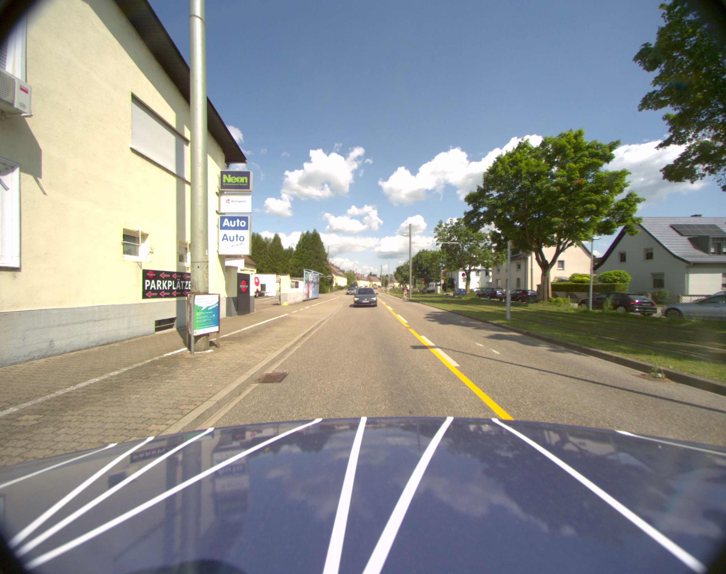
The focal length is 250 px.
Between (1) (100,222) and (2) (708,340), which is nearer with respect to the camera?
(1) (100,222)

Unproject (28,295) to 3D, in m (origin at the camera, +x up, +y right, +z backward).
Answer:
(-0.10, -6.04, -4.60)

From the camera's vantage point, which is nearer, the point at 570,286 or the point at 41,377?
the point at 41,377

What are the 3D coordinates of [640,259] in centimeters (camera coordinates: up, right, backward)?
(313, 2907, -2680)

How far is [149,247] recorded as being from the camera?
7.12 metres

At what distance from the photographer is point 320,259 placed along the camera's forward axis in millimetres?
53637

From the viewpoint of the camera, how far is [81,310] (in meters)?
5.46

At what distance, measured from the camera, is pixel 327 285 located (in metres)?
54.5

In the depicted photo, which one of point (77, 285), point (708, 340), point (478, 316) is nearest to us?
point (77, 285)

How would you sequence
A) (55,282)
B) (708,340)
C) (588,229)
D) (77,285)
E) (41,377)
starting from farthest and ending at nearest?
(588,229), (708,340), (77,285), (55,282), (41,377)

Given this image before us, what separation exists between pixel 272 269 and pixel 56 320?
6242 centimetres

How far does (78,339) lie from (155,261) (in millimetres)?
2734

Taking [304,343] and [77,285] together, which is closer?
[77,285]

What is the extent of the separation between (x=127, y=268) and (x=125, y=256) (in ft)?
1.45

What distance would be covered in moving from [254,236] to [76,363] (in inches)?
2746

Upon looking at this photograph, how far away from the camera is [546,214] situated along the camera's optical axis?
70.9 ft

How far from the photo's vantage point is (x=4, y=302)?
4297mm

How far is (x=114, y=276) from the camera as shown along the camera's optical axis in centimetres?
613

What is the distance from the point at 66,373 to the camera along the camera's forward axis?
14.8ft

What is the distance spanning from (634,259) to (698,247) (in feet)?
13.8

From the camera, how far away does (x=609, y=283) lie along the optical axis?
25.8 metres

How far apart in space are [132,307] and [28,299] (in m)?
2.06

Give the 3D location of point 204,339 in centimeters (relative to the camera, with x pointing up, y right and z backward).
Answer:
(-109, -352, -562)
